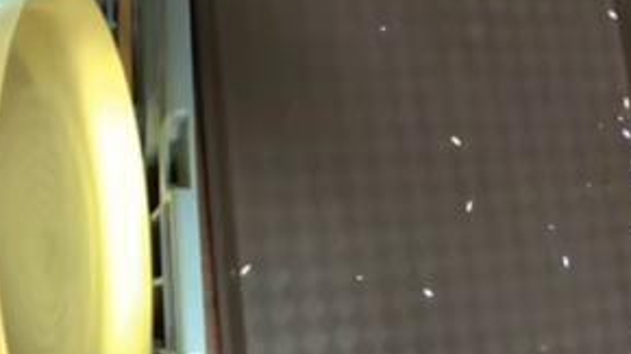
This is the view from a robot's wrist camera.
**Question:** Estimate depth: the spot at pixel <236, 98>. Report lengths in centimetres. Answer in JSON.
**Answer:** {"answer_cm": 38.7}

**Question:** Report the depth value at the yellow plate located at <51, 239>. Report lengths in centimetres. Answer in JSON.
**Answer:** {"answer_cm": 26.3}

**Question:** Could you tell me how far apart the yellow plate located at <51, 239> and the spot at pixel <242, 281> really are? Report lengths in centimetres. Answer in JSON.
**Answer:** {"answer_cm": 12.6}

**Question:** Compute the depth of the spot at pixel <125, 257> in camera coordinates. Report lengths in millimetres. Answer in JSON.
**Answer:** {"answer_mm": 297}

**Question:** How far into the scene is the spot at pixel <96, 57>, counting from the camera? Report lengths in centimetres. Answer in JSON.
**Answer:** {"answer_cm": 27.9}

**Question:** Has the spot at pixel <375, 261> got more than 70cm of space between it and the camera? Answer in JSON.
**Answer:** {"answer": false}

